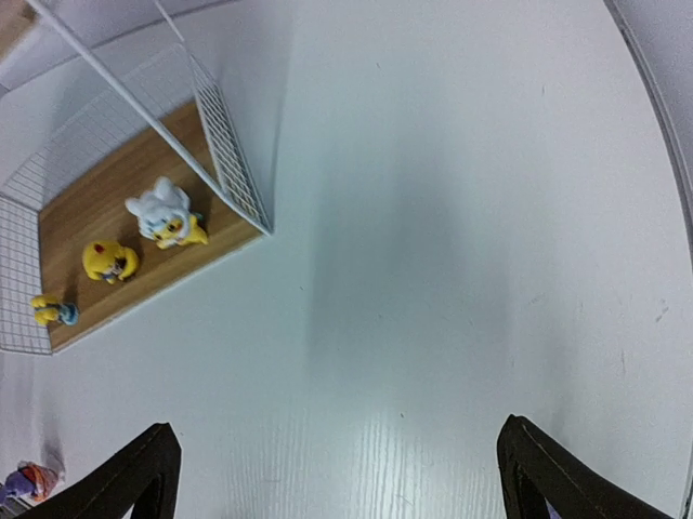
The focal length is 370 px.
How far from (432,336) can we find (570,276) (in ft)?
0.411

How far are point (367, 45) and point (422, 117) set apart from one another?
0.370 feet

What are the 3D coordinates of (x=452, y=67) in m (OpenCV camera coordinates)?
(0.113, -0.193, 0.328)

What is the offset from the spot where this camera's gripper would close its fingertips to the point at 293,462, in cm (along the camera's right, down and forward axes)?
(-3.5, 11.0, 17.5)

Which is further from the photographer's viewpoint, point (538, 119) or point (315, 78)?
point (315, 78)

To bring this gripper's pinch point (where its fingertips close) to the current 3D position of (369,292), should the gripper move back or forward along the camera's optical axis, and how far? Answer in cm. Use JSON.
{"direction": "forward", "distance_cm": 19.7}

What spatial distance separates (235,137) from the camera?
34.2 cm

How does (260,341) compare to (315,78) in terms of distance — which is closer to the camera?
(260,341)

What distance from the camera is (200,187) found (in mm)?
328

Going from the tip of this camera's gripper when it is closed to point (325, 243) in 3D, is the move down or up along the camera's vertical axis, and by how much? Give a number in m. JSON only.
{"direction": "up", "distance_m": 0.065}

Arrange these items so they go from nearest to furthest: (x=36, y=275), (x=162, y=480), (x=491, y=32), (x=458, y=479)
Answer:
(x=162, y=480) → (x=458, y=479) → (x=491, y=32) → (x=36, y=275)

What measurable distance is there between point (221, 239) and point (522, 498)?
0.290 m

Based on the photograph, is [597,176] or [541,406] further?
[597,176]

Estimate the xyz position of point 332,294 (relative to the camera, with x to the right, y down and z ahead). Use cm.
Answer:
(-0.5, 2.8, 29.5)

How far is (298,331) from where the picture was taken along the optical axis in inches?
11.54

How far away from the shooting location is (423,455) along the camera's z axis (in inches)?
9.95

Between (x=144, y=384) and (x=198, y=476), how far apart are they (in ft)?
0.327

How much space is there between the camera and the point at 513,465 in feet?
0.273

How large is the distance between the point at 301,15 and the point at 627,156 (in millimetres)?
392

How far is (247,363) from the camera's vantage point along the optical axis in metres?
0.294

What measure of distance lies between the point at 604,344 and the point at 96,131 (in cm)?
60.8

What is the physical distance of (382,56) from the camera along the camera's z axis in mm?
345

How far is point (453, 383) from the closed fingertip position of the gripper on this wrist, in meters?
0.194

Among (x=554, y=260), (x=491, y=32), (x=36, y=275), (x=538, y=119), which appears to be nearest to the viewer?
(x=554, y=260)

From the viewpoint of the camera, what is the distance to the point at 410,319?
28.0 centimetres

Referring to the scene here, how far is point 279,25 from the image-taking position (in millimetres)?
384

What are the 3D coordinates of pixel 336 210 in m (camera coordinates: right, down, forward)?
(-0.002, -0.042, 0.312)
